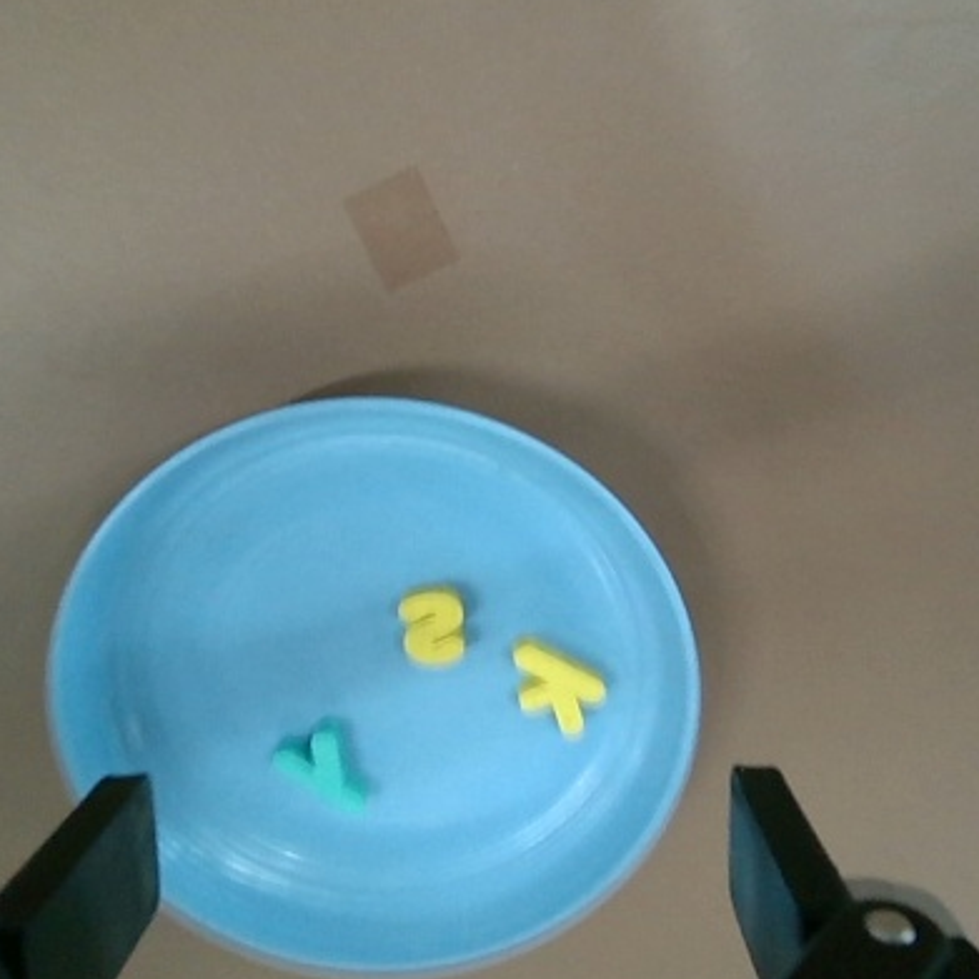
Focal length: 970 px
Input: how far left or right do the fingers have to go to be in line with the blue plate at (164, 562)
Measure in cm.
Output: Left by 9.5 centimetres.
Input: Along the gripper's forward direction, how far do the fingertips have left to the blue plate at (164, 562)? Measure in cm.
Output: Approx. 13.3 centimetres.
